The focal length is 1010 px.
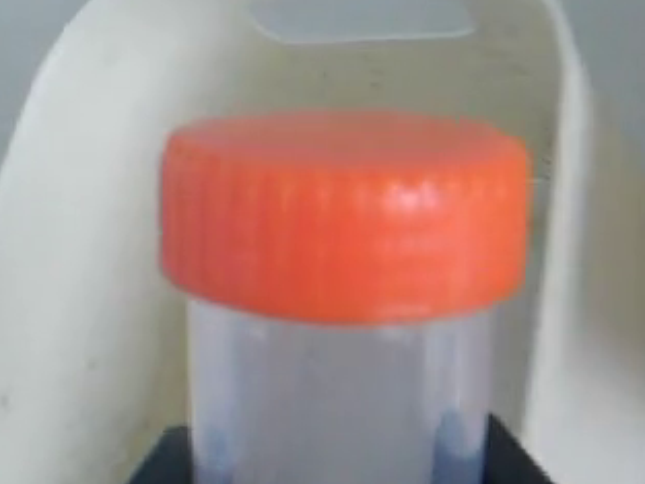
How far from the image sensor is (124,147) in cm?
33.8

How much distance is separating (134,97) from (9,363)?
3.69 inches

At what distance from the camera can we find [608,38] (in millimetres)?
381

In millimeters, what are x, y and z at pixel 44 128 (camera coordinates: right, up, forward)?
(-86, 35, 316)

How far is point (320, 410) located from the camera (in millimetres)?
82

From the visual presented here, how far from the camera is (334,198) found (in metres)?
0.07

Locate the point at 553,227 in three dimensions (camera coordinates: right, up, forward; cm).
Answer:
(4.9, 0.3, 21.4)

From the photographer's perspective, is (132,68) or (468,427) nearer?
(468,427)

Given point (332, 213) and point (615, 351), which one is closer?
point (332, 213)

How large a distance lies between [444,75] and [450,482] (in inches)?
9.55

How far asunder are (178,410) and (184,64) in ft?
0.41

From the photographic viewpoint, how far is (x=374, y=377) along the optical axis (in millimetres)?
81

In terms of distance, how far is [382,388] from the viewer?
0.268 ft

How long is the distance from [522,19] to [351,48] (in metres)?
0.08

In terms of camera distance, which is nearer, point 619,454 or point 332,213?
point 332,213

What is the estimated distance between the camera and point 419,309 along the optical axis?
7.7 cm

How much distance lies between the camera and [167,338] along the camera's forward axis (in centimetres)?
36.5

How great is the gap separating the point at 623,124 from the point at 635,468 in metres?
0.13

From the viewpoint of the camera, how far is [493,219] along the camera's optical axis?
8.0cm

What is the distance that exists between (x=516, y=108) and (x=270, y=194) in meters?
0.27

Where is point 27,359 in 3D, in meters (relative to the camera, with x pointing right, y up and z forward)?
(-0.092, -0.037, 0.319)
